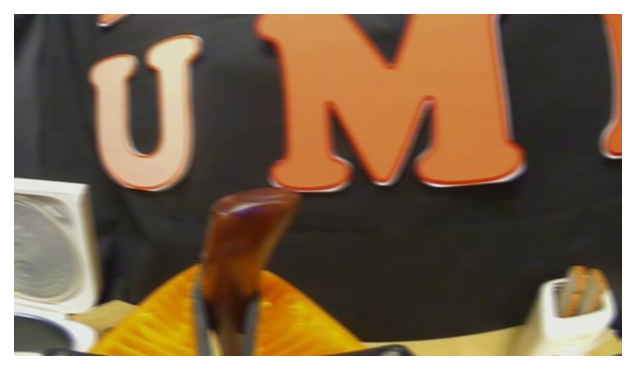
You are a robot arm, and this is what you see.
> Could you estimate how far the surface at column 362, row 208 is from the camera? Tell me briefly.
It's roughly 48.1 centimeters from the lens.
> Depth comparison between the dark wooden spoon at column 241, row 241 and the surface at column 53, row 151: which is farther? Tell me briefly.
Farther: the surface at column 53, row 151
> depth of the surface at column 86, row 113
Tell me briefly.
Estimated at 64.8 centimeters.
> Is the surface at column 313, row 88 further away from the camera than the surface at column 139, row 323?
yes
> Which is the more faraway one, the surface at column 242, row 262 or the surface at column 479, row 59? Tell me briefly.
Looks like the surface at column 479, row 59.
